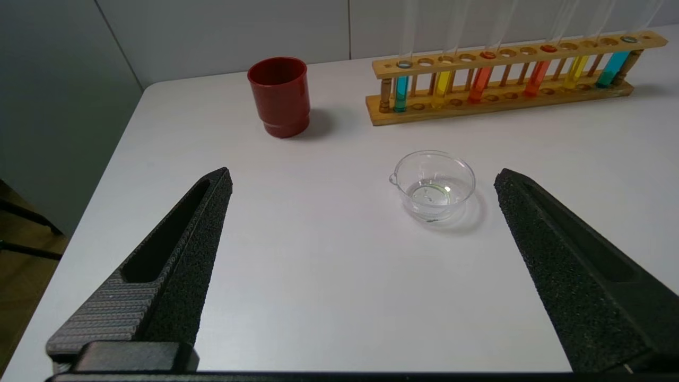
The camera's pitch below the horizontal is 48 deg.
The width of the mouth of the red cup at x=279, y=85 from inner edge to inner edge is 77 mm.
